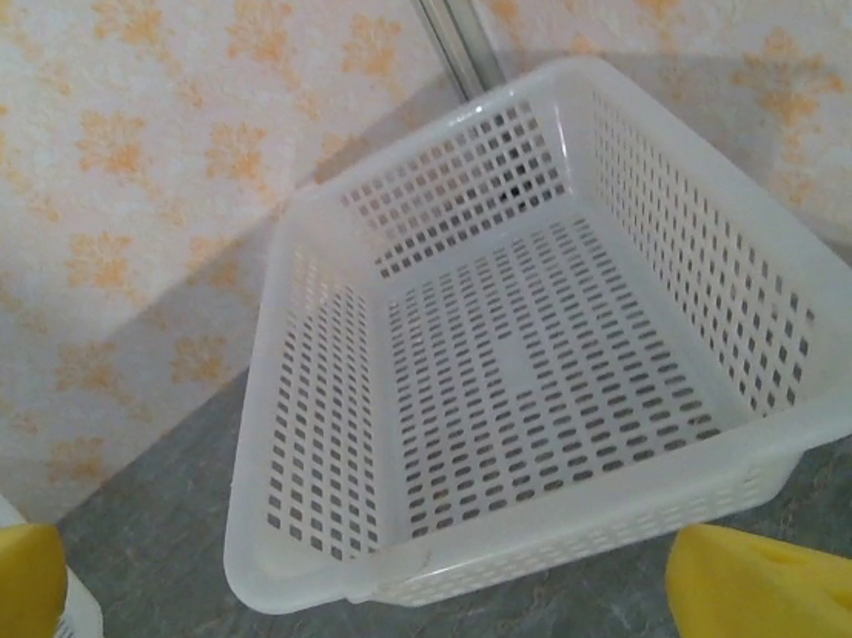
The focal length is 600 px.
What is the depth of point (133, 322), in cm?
51.7
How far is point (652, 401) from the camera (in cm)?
32.2
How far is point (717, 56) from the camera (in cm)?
32.7
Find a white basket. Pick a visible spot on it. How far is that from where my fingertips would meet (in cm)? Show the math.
Where the fingertips would meet: at (367, 552), depth ≈ 9.3 cm
White basket: at (552, 342), depth ≈ 38.4 cm
Forward = object depth - fingertip depth = 38.4 - 9.3 = 29.1 cm
Right of the fingertips ≈ 11.9 cm
Down from the fingertips ≈ -2.5 cm
Straight-line distance = √(forward² + right² + down²) = √(29.1² + 11.9² + (-2.5)²) = 31.5 cm
